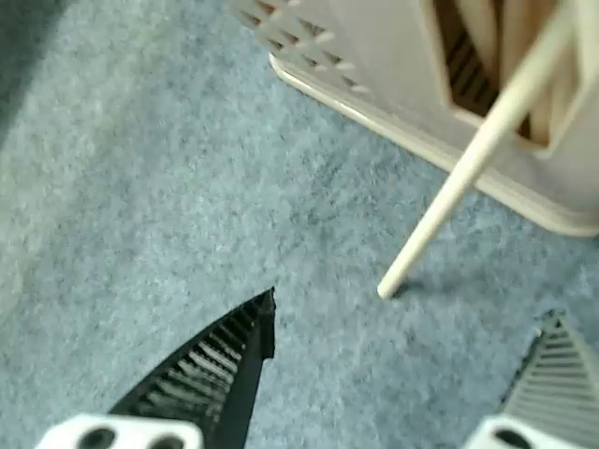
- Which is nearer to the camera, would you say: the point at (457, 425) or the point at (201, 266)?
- The point at (457, 425).
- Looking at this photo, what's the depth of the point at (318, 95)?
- Approx. 16.1 cm.
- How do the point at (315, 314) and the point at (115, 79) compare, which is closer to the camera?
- The point at (315, 314).
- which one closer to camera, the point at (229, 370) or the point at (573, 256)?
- The point at (229, 370).
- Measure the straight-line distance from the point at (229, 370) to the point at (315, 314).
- Approx. 6.6 cm.
